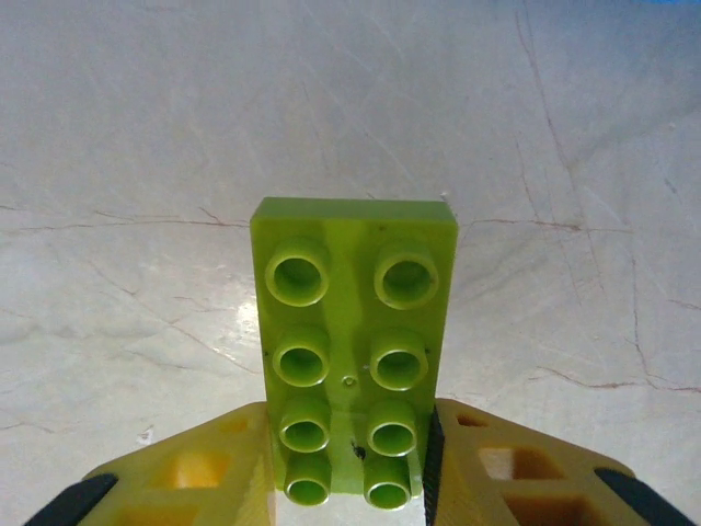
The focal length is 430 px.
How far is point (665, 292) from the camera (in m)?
0.117
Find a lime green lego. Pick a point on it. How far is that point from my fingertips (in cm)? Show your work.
Where the fingertips would meet: at (352, 426), depth ≈ 9.3 cm
Lime green lego: at (354, 273), depth ≈ 7.2 cm
Ahead = object depth − fingertip depth = 7.2 − 9.3 = -2.1 cm
Right of the fingertips ≈ 0.0 cm
Down from the fingertips ≈ -3.4 cm
Total distance = √(ahead² + right² + down²) = √((-2.1)² + 0.0² + (-3.4)²) = 4.0 cm
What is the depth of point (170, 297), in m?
0.133
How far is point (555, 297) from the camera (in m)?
0.120
